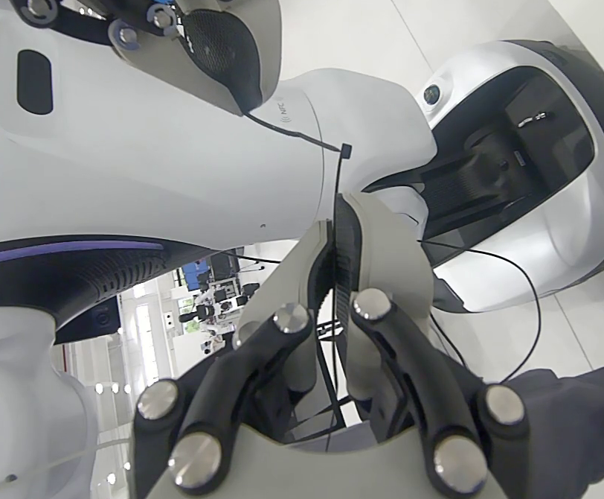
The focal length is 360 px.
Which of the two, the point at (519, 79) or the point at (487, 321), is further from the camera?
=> The point at (487, 321), it's more distant.
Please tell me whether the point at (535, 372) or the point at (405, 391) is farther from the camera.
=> The point at (535, 372) is deeper.
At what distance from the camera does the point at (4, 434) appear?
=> Maybe 218 millimeters.
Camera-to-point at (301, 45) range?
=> Maybe 2181 millimeters.
